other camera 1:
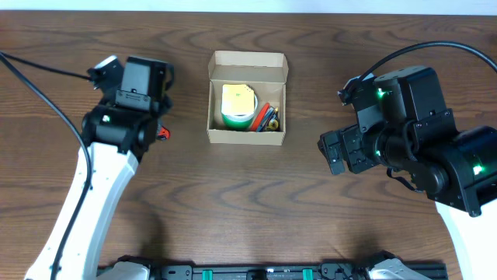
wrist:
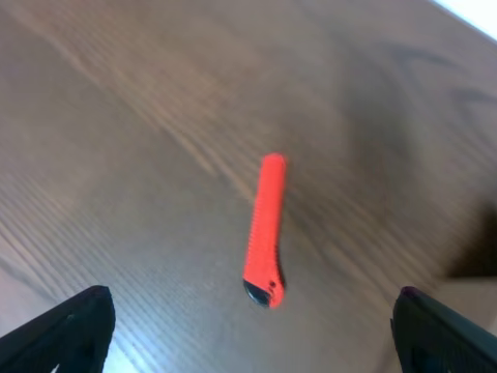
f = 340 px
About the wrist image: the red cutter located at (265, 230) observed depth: 31 cm
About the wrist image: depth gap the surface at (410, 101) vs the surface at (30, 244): 6 cm
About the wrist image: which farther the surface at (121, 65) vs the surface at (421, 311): The surface at (121, 65)
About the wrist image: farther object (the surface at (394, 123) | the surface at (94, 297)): The surface at (394, 123)
